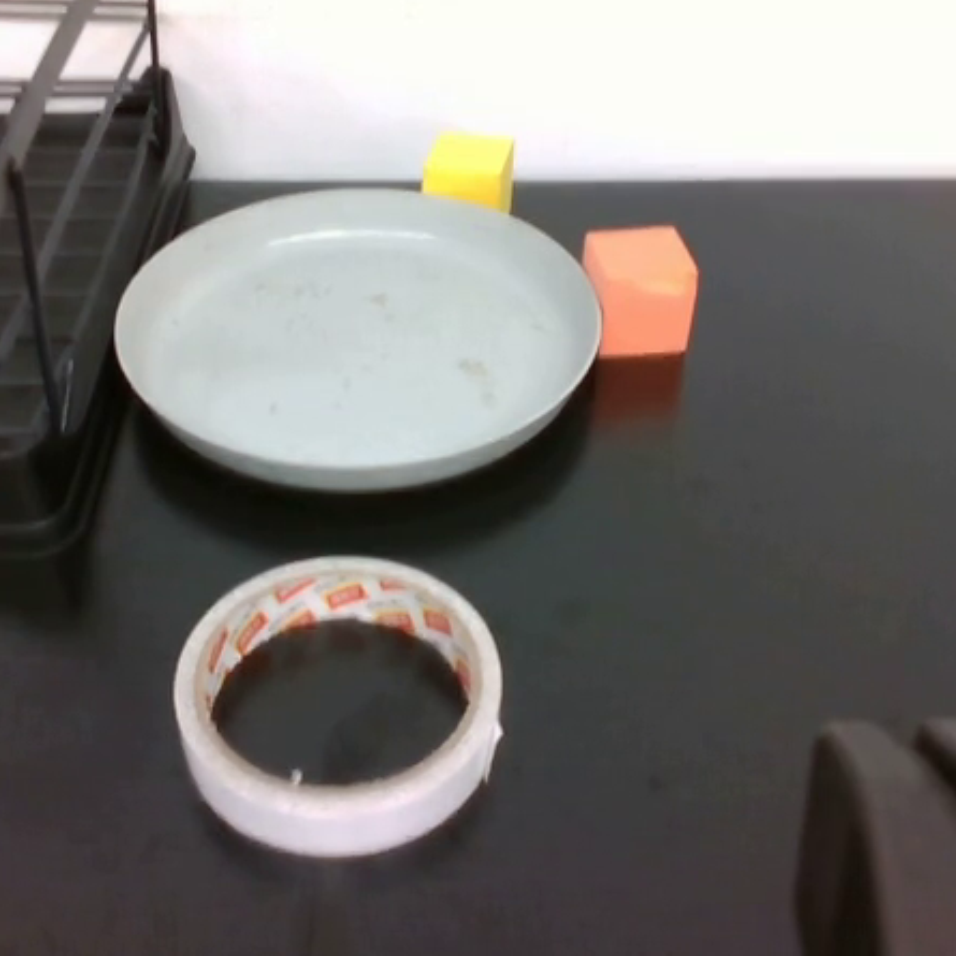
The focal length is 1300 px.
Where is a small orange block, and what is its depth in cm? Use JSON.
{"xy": [643, 273], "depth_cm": 50.7}
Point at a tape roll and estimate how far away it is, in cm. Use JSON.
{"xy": [368, 817], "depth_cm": 34.3}
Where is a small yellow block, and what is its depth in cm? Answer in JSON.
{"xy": [467, 166], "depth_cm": 57.6}
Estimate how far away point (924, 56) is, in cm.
61.4
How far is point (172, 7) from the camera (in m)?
0.62
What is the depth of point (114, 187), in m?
0.61
